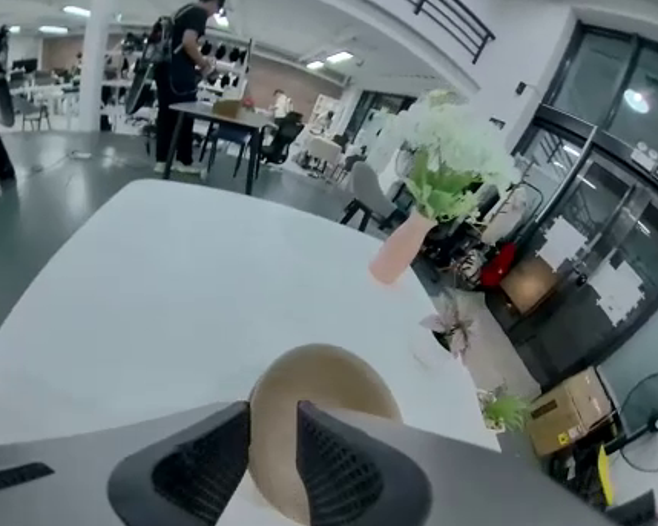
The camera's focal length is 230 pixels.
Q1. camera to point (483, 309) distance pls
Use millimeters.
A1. 3402mm

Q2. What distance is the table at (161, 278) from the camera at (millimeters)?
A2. 246mm

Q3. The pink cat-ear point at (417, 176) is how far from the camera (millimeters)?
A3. pink cat-ear point not visible

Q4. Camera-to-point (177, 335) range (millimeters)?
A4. 209mm

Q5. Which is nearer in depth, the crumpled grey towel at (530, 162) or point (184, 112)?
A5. no crumpled grey towel visible

